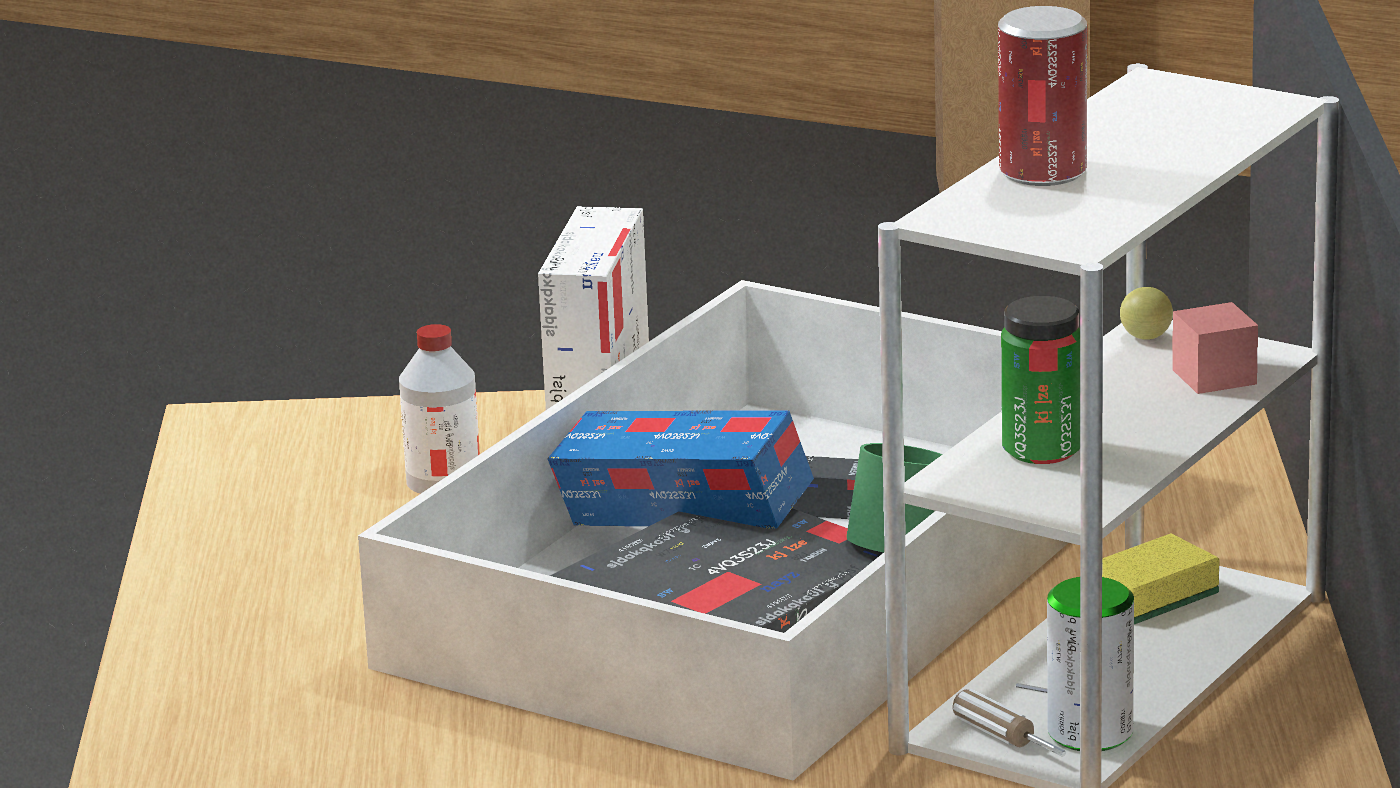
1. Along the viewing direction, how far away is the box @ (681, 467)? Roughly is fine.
Approximately 3.5 m.
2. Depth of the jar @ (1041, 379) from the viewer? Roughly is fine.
Approximately 3.1 m.
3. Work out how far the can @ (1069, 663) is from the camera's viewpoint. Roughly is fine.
Approximately 3.2 m.
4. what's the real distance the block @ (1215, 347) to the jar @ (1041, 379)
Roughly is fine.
Approximately 0.2 m.
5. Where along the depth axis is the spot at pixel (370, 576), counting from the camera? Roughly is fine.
Approximately 3.3 m.
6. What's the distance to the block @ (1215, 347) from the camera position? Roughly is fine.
Approximately 3.3 m.
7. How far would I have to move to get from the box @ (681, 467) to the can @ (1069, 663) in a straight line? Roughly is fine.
Approximately 0.4 m.
